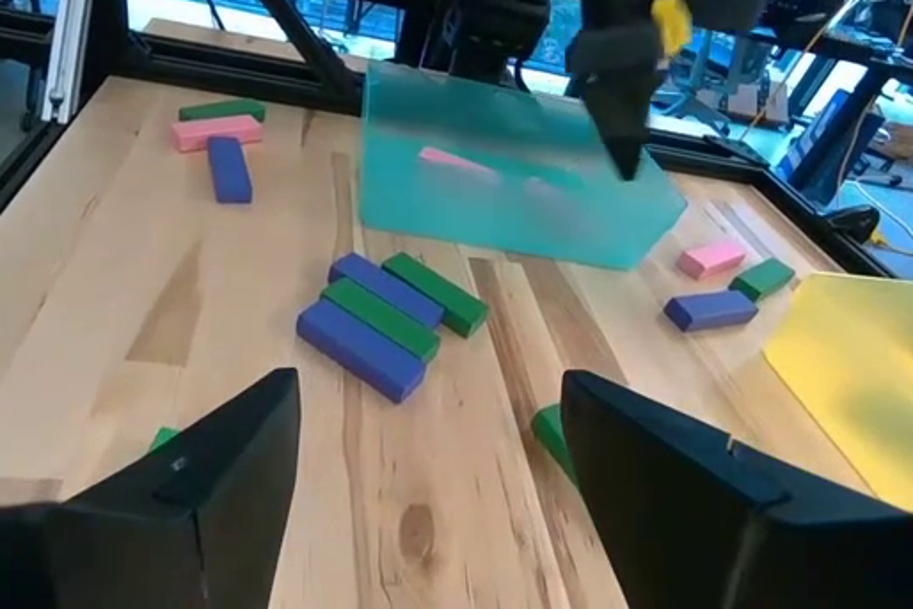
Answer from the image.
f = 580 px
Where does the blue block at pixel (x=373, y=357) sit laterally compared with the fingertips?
left: 2.0 cm

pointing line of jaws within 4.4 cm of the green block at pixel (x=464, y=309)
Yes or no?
no

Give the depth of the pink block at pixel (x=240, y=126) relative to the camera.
49.2 cm

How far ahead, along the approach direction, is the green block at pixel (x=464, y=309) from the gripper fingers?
24.6 cm

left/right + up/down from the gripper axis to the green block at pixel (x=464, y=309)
right: 3.6 cm, down: 8.4 cm

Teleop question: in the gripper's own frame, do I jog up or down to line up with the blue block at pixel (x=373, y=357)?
down

